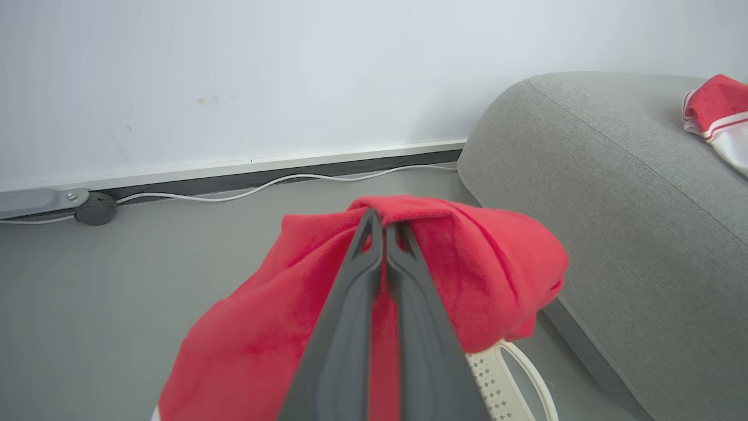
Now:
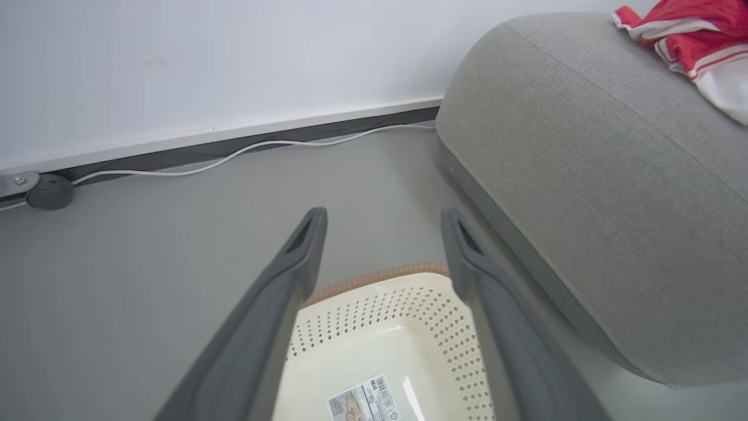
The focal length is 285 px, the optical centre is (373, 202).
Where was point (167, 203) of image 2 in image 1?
[201, 227]
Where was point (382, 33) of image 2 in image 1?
[411, 83]
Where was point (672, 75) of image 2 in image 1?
[688, 135]
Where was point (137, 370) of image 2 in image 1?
[159, 388]
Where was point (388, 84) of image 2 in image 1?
[414, 128]
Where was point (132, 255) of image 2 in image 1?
[165, 274]
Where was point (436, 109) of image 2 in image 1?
[457, 152]
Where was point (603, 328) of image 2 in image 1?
[624, 381]
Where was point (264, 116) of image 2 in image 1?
[297, 151]
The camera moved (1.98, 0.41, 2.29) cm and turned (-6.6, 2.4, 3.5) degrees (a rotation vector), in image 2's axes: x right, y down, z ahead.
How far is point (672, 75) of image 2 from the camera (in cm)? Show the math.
Same point in image 1: (688, 135)
Lens distortion: too large to triangulate
Estimated depth ≈ 31.2 cm
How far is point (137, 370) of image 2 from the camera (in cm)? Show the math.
Same point in image 1: (159, 388)
Lens distortion: too large to triangulate
Estimated depth ≈ 32.2 cm
